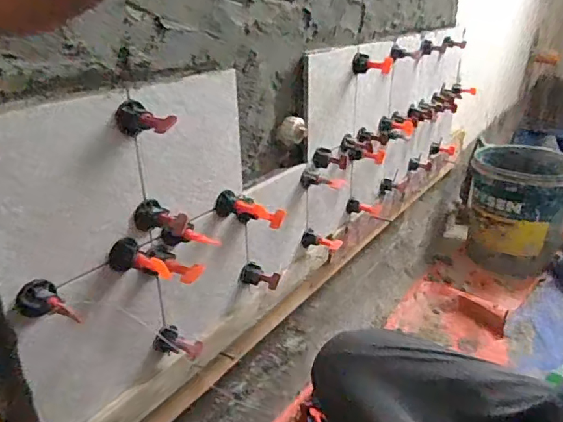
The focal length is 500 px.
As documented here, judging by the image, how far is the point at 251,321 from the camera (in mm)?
692

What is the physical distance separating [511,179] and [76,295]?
1.238 metres

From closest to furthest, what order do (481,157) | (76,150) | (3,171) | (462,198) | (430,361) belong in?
(3,171) < (76,150) < (430,361) < (481,157) < (462,198)

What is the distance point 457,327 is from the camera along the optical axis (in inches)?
47.12

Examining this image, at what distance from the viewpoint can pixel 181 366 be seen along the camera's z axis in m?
0.590

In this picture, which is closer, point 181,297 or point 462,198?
point 181,297

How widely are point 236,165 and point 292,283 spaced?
9.24 inches

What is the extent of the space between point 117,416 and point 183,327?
0.377 ft

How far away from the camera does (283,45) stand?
660 mm

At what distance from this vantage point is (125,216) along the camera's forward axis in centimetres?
48.5

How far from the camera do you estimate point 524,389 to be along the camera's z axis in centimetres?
49.9

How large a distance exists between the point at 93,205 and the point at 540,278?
1.370m

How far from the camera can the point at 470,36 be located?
1943 millimetres

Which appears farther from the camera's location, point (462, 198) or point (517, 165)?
point (462, 198)

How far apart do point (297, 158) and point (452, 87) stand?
797 millimetres

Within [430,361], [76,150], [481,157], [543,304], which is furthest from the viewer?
[481,157]

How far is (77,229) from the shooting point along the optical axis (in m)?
0.448

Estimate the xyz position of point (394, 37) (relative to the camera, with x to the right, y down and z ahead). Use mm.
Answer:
(210, -320, 929)

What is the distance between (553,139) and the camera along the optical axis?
2.488 meters

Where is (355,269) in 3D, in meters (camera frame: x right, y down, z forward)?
(0.164, 0.129, 1.072)

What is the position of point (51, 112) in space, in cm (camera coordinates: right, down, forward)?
(-17.5, -7.5, 40.1)

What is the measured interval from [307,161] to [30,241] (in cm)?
41.8

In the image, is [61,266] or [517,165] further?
[517,165]
